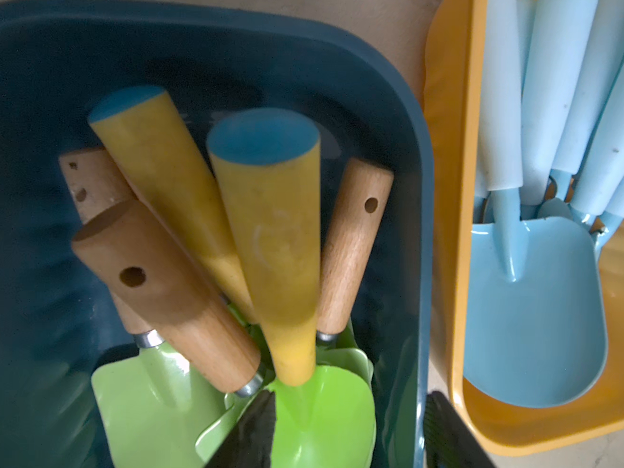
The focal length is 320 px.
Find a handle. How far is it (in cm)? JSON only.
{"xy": [123, 244], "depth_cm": 9.4}
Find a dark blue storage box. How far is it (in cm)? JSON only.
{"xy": [15, 314], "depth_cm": 11.8}
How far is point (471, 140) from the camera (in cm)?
12.6
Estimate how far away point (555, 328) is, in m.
0.15
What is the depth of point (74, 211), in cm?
14.6
